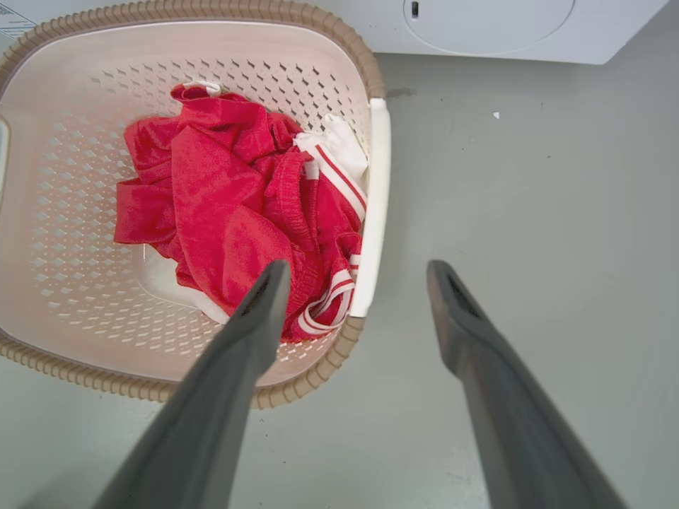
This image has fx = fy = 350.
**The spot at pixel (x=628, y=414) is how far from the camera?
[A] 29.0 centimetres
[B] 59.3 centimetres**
A

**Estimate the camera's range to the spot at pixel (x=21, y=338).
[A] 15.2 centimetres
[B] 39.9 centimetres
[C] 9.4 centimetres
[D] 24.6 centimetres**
D

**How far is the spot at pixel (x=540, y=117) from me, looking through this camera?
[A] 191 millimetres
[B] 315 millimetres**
B

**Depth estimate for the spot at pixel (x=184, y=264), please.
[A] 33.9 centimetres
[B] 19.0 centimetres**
A

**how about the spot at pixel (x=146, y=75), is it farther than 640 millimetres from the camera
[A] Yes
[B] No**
B

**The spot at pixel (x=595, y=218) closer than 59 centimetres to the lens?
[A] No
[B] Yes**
B

